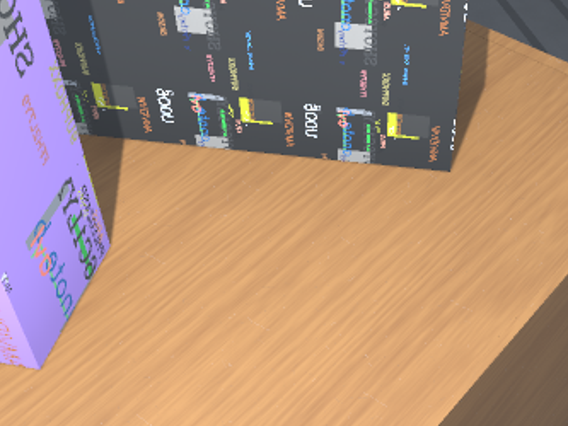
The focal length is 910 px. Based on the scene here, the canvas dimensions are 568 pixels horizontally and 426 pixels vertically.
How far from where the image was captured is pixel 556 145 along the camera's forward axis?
380mm

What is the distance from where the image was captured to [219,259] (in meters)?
0.34

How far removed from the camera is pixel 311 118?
366mm

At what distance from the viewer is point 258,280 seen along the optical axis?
0.33 meters

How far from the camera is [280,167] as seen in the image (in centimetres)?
37.8

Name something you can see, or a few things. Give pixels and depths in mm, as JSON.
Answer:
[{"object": "box", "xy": [258, 14], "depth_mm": 339}]

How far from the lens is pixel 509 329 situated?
1.015 feet
